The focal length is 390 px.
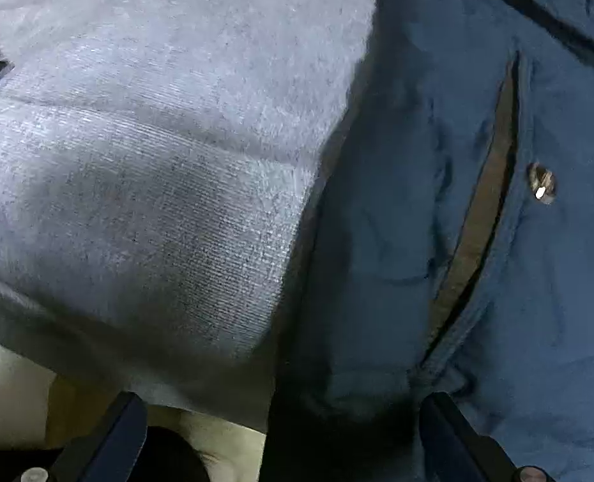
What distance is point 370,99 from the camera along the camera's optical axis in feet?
0.438

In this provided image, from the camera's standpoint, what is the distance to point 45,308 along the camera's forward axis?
14.3cm

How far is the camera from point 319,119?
142mm

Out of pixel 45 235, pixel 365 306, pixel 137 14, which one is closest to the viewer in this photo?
pixel 365 306

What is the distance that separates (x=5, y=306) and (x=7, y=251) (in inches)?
1.20

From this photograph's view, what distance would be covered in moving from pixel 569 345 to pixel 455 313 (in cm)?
5.0

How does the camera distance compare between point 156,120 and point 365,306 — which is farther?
point 156,120

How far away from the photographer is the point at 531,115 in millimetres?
139

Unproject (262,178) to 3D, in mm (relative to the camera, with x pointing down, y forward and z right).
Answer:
(-21, 130, -11)

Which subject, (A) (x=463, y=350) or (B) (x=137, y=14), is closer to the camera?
(A) (x=463, y=350)

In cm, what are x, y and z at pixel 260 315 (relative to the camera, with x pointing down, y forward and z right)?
(2.5, 12.9, -1.2)

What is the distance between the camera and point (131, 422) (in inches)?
3.62

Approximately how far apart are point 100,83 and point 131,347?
4.23 inches

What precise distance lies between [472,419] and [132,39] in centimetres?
20.5

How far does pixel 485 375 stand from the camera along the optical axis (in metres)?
0.114

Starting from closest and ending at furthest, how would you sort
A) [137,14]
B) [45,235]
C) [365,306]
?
[365,306], [45,235], [137,14]

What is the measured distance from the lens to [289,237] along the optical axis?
12.7cm

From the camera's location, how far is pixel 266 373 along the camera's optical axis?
0.134 meters

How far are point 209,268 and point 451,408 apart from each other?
0.088 metres

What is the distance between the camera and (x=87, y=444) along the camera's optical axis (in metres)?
0.073

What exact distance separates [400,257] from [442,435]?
5.2 cm

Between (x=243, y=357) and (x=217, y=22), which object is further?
(x=217, y=22)

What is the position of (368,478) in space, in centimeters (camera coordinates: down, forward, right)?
(7.4, 10.6, 2.3)
